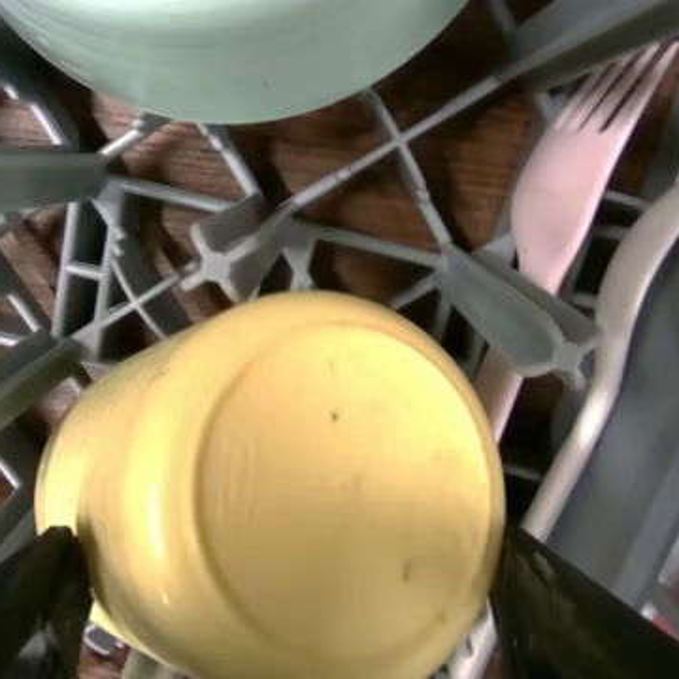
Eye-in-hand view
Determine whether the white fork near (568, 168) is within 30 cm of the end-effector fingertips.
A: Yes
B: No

A: Yes

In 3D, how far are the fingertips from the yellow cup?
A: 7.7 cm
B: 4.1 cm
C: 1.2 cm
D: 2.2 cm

D: 2.2 cm

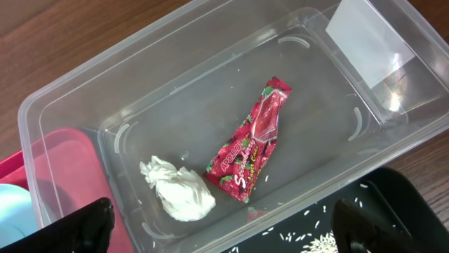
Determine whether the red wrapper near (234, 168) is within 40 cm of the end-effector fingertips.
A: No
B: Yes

B: Yes

